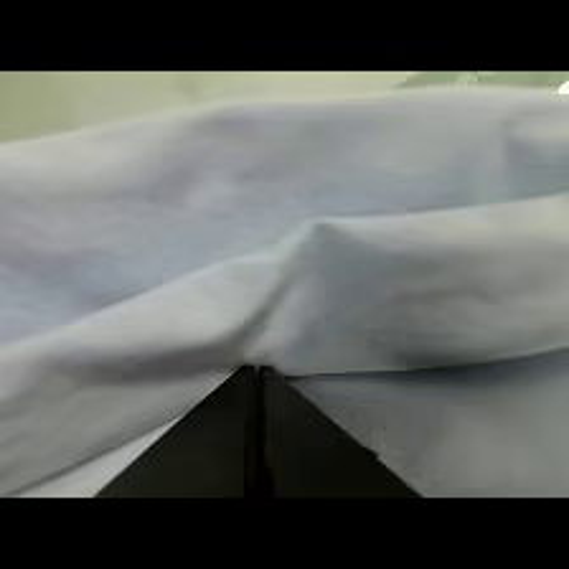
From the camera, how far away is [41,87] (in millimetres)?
186

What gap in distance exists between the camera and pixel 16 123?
18.2 centimetres

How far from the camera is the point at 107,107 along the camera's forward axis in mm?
200

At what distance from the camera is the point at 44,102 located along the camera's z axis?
18.7cm
